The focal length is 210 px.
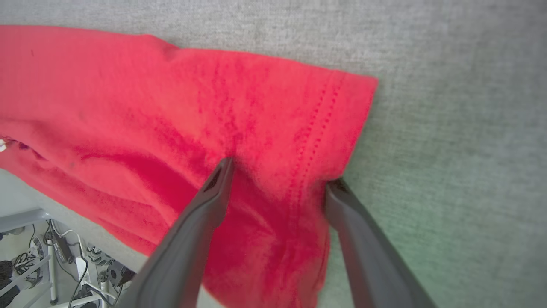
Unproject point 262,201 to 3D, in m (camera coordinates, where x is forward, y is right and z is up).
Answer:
(0.107, -0.005, -0.026)

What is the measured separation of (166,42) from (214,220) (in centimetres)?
9.8

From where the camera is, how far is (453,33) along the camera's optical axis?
7.0 cm

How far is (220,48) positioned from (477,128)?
0.112m

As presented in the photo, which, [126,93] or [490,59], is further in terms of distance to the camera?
[126,93]

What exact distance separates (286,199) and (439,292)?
0.257 ft

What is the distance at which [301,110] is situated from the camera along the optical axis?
9.1cm

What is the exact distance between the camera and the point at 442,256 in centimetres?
8.3

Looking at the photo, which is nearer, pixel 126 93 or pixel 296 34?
pixel 296 34

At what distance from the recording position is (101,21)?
0.130 meters

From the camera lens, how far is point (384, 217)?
0.290 feet

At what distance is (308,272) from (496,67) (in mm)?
114

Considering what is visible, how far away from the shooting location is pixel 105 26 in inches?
5.09

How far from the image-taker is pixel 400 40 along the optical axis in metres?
0.076

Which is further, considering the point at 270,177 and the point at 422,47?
the point at 270,177

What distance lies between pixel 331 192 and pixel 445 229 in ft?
0.159

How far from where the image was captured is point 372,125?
84mm

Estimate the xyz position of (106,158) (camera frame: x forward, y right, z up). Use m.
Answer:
(0.139, -0.113, -0.005)

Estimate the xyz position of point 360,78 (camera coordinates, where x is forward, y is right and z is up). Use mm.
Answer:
(81, 35, 28)

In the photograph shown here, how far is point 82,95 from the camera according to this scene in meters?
0.142

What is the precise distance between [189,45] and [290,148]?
0.076 meters
